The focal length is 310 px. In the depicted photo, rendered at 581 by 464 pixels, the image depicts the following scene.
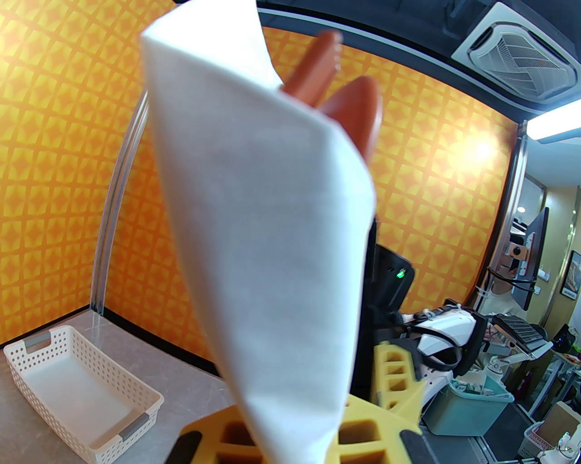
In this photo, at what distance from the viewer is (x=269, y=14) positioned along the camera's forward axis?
202.8 cm

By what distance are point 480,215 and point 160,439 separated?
0.869m

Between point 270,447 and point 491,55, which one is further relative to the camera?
point 491,55

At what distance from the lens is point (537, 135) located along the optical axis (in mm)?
510

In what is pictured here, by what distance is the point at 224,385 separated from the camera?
0.680 m

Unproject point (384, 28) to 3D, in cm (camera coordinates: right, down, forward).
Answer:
(75.6, -175.3, 192.2)

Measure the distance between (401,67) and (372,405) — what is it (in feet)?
2.603

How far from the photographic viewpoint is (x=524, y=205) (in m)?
2.810

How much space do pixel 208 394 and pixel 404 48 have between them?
2.410 meters

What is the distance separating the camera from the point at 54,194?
519 mm

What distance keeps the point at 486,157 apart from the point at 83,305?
3.948 feet

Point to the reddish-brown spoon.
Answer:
(359, 113)

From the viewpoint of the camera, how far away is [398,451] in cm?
5.1

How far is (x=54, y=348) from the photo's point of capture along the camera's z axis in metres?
0.456

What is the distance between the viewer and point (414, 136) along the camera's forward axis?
0.658m

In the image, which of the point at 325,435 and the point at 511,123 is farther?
the point at 511,123

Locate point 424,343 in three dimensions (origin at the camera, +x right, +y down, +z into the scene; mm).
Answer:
(150, 116, 309)

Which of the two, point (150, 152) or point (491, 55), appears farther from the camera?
point (491, 55)
